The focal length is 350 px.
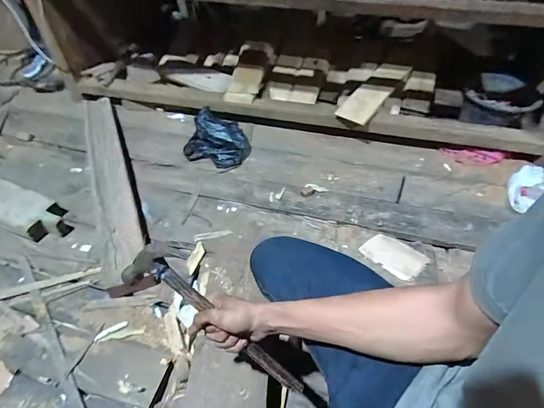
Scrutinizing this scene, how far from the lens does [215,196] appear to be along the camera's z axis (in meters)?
1.064

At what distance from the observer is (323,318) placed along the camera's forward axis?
457 mm

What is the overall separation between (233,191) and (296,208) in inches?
8.03

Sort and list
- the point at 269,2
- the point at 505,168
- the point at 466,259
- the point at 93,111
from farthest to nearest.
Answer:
the point at 93,111 > the point at 505,168 > the point at 269,2 > the point at 466,259

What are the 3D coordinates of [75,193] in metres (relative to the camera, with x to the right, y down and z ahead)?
(-0.599, -0.033, 1.064)

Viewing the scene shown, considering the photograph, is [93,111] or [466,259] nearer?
[466,259]

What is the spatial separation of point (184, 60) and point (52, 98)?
0.584 meters

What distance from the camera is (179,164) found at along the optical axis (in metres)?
1.209

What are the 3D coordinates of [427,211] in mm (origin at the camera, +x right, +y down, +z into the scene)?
(456, 22, 1021)

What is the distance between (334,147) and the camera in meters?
1.233

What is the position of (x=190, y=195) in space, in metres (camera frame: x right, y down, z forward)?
(-0.250, -0.027, 1.064)

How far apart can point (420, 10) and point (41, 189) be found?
1.237 metres

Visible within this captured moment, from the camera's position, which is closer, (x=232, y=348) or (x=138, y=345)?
(x=232, y=348)

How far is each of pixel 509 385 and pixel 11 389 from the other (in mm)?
833

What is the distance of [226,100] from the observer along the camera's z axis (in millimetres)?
1275

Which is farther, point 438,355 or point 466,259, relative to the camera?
point 466,259

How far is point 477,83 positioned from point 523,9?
35.2 cm

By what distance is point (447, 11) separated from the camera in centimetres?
92.7

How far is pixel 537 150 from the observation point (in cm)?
110.1

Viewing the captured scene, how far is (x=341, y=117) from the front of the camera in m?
1.187

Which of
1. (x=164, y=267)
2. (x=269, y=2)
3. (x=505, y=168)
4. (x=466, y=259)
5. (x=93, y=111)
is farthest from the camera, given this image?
(x=93, y=111)

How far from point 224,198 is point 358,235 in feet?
1.346

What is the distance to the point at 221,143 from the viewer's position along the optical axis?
1.180 meters
